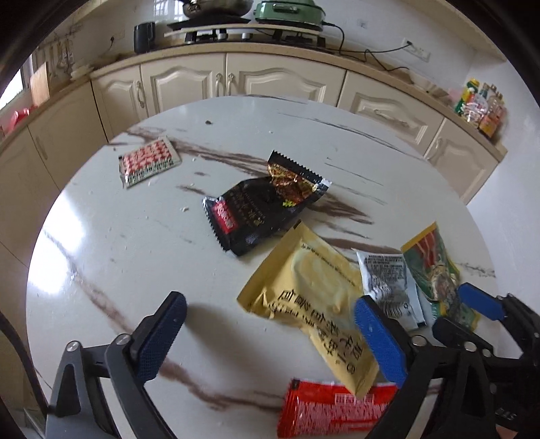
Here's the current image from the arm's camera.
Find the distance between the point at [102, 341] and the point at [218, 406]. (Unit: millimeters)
84 mm
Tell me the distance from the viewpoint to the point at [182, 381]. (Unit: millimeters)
89 mm
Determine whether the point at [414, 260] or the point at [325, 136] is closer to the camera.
the point at [414, 260]
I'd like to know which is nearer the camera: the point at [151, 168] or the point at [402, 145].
the point at [151, 168]
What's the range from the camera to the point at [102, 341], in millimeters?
90 mm
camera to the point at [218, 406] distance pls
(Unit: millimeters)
83 mm
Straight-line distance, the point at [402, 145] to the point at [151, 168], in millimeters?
371 mm
